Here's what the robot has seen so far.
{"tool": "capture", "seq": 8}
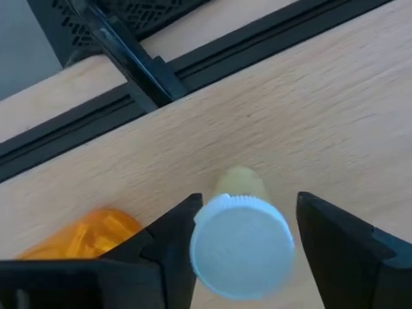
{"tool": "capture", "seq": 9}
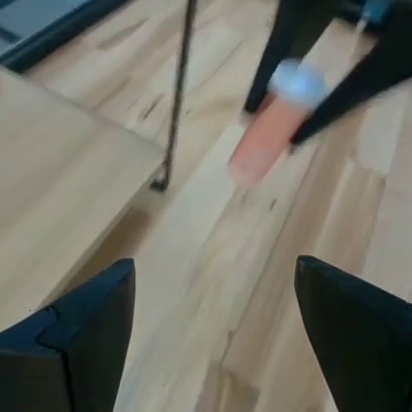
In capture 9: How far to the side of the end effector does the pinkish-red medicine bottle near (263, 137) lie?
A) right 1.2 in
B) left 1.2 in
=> A
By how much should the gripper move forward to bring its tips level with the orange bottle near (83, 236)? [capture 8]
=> 0.5 in.
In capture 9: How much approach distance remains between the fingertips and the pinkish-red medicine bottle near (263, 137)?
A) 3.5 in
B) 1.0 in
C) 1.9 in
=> A
